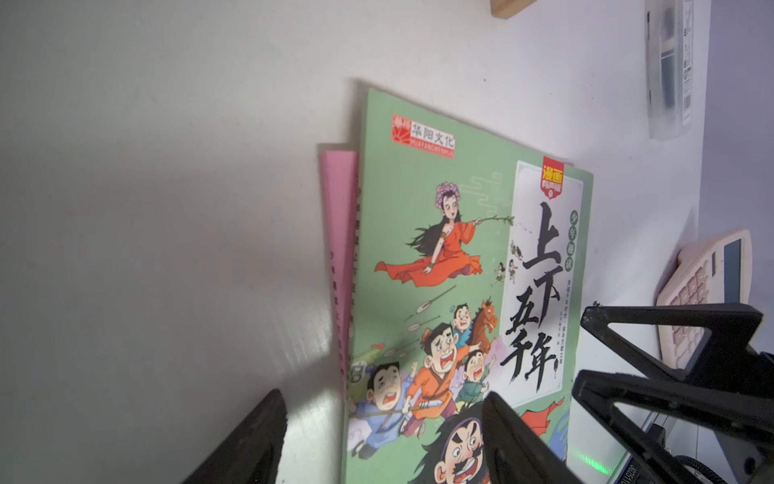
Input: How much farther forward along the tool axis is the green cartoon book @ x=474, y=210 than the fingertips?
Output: about 6.1 centimeters
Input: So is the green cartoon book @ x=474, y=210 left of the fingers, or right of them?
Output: right
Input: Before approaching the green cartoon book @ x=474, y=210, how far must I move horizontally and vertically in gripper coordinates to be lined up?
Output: right: 4.3 centimeters and up: 4.4 centimeters
